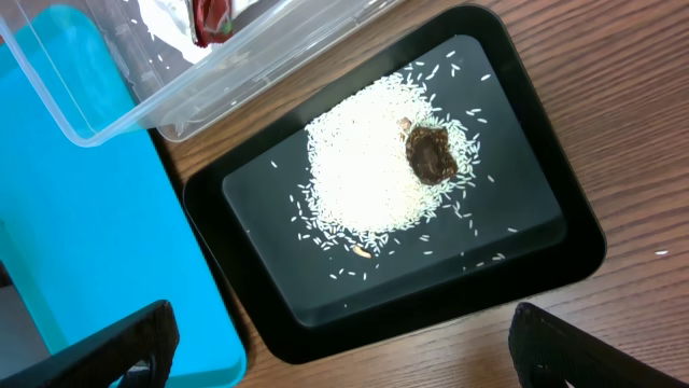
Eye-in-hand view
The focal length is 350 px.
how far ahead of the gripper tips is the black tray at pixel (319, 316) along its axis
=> About 18.1 centimeters.
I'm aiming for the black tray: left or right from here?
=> Left.
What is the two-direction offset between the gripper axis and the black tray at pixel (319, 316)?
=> 2.2 centimeters left, 17.3 centimeters down.
